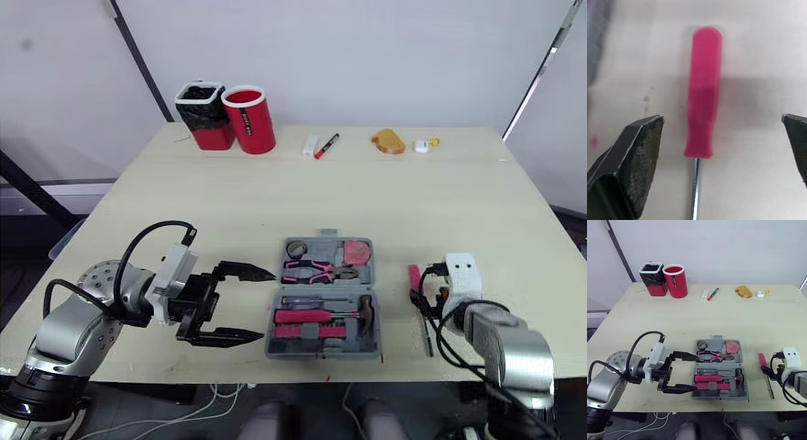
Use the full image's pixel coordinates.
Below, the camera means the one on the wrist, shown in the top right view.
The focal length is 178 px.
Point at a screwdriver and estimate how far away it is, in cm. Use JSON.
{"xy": [703, 114], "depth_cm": 12.5}
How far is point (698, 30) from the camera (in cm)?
14.0
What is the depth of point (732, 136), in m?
0.130
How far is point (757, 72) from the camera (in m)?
0.137
